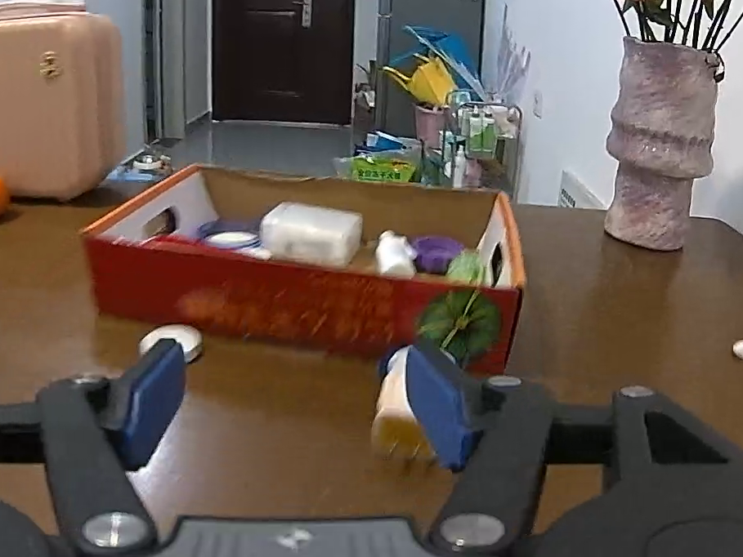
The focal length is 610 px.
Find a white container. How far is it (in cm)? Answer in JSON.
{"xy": [297, 233], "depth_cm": 57.6}
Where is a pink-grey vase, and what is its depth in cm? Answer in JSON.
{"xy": [660, 140], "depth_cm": 59.2}
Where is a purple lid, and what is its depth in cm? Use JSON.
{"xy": [433, 251], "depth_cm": 57.1}
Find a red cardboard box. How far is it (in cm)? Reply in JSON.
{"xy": [342, 310], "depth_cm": 41.8}
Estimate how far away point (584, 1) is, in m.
1.50
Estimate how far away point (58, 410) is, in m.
0.09
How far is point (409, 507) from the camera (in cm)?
28.9
